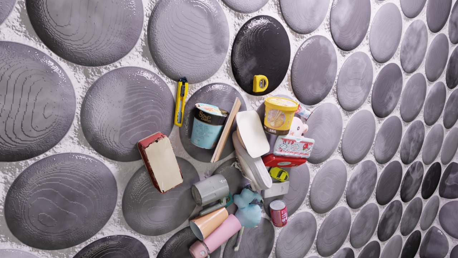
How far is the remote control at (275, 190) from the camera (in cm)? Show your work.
Opposite edges: (262, 192), (289, 186)
Physical span across the view ≈ 11.1 cm
Span in the image = √((289 - 262)² + (192 - 186)²) = 28 px
Focal length ≈ 330 px
Distance from the camera = focal length × physical span / span in the image = 330 × 11.1 / 28 = 130.8 cm
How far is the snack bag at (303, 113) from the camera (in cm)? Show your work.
Opposite edges: (297, 109), (309, 117)
Physical span across the view ≈ 5.8 cm
Span in the image = √((309 - 297)² + (117 - 109)²) = 14 px
Distance from the camera = focal length × physical span / span in the image = 330 × 5.8 / 14 = 136.7 cm
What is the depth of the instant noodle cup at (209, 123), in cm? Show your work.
Opposite edges: (212, 105), (202, 148)
Physical span across the view ≈ 13.8 cm
Span in the image = √((212 - 202)² + (148 - 105)²) = 44 px
Distance from the camera = focal length × physical span / span in the image = 330 × 13.8 / 44 = 103.5 cm
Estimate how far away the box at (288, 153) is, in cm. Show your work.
Opposite edges: (264, 156), (308, 157)
Physical span across the view ≈ 17.0 cm
Span in the image = √((308 - 264)² + (157 - 156)²) = 44 px
Distance from the camera = focal length × physical span / span in the image = 330 × 17.0 / 44 = 127.5 cm
